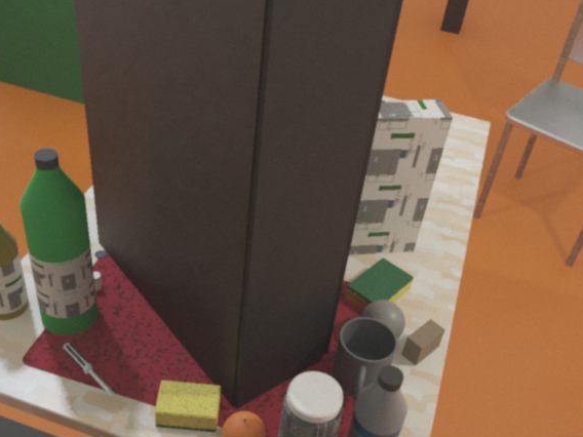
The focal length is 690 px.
> What is the direct line distance between the bottle at [59, 247] and the screwdriver at [85, 365]?
a) 8.6 cm b) 18.7 cm
b
> Give me the range from the camera to the jar at [309, 424].
a) 56.7 cm b) 83.9 cm
b
> What depth would a depth sensor at the camera report for the sponge at [188, 406]?
a) 49.1 cm b) 186.8 cm c) 95.7 cm
c
> What is the distance between the jar at [309, 424] and the sponge at [188, 406], measured point to point?
a) 20.3 cm b) 14.0 cm
a
> Straight-line distance, the point at [126, 238] to the point at [143, 313]?
a) 18.1 cm b) 8.7 cm c) 12.5 cm d) 6.0 cm
c
> Out of the bottle at [59, 247] and the point at [481, 250], which is closer in?
a) the point at [481, 250] b) the bottle at [59, 247]
b
> Compute the depth of the screwdriver at [85, 365] in camera coordinates.
a) 54.5 cm b) 102.0 cm
b
> Tell which is farther away: the point at [143, 313] or the point at [43, 177].
a) the point at [43, 177] b) the point at [143, 313]
b
